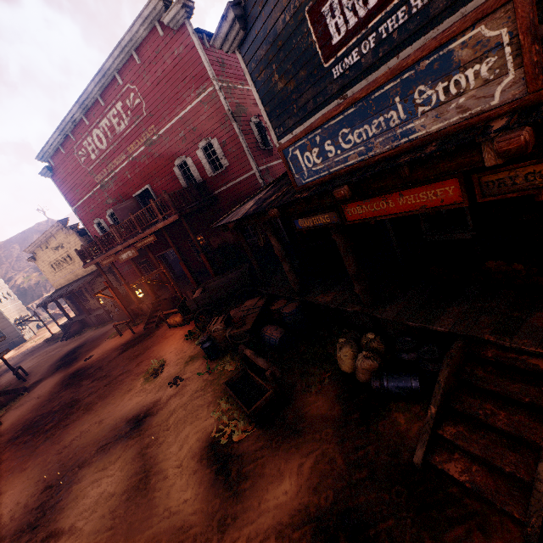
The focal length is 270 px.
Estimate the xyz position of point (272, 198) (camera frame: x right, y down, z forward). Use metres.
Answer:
(0.03, -1.68, 6.28)

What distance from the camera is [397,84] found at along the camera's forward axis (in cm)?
299

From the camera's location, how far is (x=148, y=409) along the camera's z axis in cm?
809

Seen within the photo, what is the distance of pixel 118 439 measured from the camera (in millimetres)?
7418

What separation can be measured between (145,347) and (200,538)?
10.2m

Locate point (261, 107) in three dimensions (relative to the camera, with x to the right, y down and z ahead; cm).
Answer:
(-28, -463, 765)

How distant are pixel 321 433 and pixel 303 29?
7.90m

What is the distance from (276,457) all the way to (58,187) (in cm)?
2431

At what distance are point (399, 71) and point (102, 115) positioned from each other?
18.2 m

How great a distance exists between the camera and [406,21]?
424 cm

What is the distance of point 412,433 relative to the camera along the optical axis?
413 cm

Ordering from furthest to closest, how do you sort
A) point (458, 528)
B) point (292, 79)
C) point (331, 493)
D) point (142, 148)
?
1. point (142, 148)
2. point (292, 79)
3. point (331, 493)
4. point (458, 528)

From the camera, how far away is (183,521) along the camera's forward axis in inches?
179

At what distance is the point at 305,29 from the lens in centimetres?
554

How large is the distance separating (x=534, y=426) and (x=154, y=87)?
1743 centimetres

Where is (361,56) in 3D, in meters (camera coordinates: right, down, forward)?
(1.66, -3.95, 4.98)

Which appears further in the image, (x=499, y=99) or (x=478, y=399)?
(x=478, y=399)

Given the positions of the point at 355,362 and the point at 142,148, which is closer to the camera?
the point at 355,362

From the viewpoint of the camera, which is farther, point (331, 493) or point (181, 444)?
point (181, 444)

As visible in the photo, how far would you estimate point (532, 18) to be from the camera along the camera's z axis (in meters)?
2.05

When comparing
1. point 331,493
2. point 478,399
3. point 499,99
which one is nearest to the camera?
point 499,99

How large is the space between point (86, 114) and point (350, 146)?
18708 millimetres

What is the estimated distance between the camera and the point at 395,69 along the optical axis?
290cm
